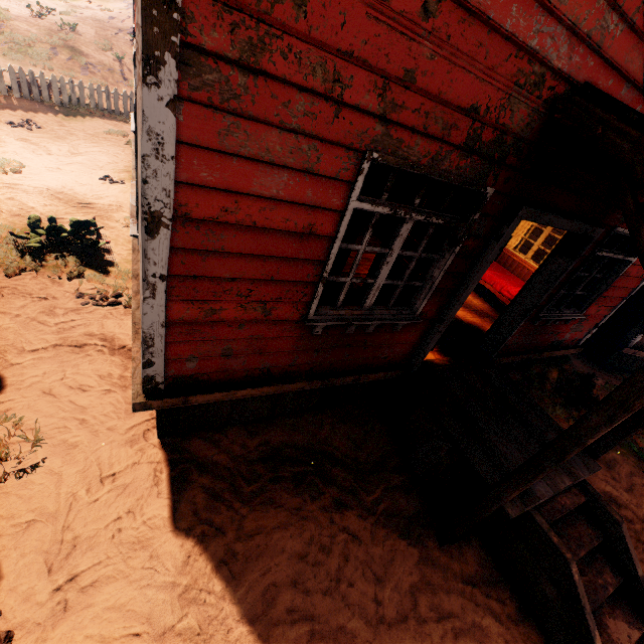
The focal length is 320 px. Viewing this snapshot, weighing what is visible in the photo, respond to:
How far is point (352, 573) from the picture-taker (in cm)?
312

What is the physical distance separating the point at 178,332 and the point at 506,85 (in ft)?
10.0

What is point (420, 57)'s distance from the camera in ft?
6.37

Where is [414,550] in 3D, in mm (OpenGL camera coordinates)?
(991, -2463, -3465)

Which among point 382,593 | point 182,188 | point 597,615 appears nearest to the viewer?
point 182,188

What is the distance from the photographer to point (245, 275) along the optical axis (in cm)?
246

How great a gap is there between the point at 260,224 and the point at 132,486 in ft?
9.26

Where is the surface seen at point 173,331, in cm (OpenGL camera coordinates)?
(-118, -8, -255)

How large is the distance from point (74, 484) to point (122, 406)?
92 centimetres

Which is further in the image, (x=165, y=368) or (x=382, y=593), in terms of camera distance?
(x=382, y=593)

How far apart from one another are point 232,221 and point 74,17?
25.6 metres

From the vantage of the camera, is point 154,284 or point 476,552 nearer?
point 154,284

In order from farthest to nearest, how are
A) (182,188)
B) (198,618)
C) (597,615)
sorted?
(597,615) → (198,618) → (182,188)

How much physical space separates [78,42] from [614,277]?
76.9ft

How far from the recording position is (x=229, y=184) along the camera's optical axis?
6.54 ft

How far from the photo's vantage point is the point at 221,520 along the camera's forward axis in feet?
10.3

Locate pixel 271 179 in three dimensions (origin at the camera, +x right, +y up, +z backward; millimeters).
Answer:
(-328, 919, -2078)

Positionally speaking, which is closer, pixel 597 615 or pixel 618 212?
pixel 597 615

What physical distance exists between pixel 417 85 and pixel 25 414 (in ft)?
15.0

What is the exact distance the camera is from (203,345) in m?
2.78

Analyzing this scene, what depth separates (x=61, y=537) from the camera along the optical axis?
8.78ft

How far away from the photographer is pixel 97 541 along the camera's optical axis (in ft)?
8.96

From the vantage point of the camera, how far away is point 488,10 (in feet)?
6.31
